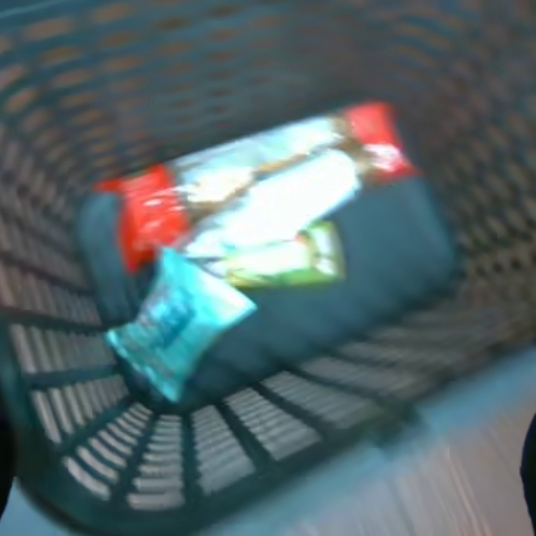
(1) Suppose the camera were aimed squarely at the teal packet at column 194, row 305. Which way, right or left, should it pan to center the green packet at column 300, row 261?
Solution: right
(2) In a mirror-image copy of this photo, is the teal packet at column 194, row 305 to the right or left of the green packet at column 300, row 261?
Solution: right
